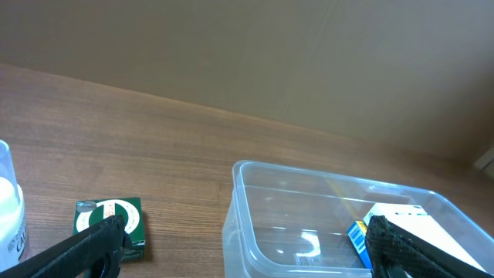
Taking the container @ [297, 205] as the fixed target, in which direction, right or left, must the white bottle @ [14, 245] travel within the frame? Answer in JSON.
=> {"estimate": "right"}
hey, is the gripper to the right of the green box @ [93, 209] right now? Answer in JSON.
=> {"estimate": true}
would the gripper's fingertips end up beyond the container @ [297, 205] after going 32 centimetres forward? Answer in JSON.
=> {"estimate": true}
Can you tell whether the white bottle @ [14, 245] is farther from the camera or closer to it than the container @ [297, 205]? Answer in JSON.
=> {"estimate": "closer"}
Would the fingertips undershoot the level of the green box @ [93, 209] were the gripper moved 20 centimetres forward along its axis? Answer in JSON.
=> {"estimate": false}
